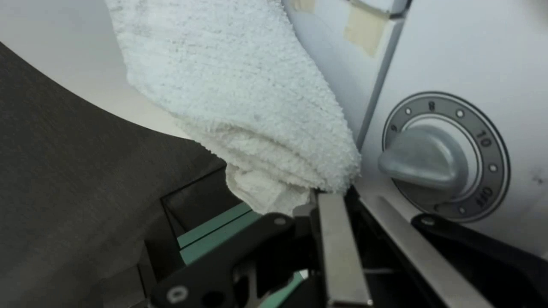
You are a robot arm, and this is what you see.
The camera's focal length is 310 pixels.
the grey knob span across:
3.5 cm
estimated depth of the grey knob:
13.4 cm
